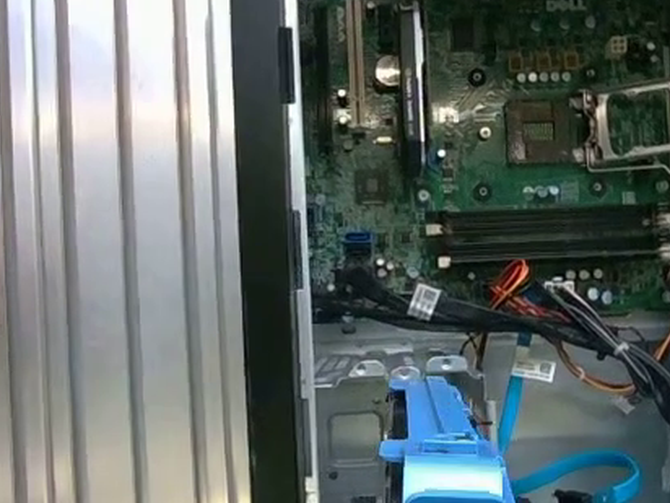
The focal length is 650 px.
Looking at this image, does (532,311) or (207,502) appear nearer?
(532,311)

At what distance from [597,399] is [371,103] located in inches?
9.71

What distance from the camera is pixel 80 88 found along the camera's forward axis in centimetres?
45.5

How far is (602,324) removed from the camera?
34.5cm

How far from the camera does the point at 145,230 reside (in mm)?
445

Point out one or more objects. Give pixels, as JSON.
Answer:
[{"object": "blue cable", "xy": [579, 459]}]

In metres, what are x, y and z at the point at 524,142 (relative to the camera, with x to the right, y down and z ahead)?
(0.123, -0.071, 0.412)

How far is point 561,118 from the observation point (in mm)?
411

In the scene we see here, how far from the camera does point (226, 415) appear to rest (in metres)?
0.435

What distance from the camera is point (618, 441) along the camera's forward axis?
413 millimetres

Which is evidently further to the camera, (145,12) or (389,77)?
(145,12)

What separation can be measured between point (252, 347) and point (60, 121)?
0.910 ft

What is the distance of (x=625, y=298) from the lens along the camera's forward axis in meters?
0.404

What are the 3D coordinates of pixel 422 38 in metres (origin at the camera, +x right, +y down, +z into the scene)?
(0.049, -0.118, 0.360)

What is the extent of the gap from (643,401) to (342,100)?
282 millimetres

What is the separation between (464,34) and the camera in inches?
16.60

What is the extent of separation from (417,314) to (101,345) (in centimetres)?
22.6

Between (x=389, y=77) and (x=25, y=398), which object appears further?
(x=25, y=398)
